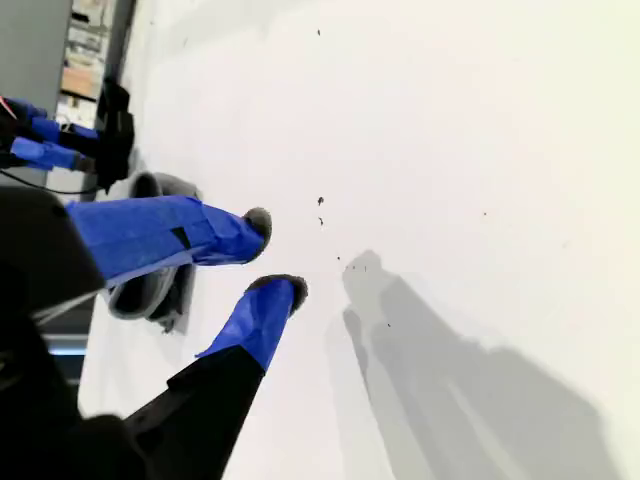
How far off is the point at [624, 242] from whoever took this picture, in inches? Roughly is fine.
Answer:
4 inches.
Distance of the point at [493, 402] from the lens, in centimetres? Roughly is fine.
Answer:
11 centimetres.
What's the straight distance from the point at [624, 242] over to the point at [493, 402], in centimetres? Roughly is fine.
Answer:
5 centimetres.
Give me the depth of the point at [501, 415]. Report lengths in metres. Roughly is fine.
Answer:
0.11 metres.
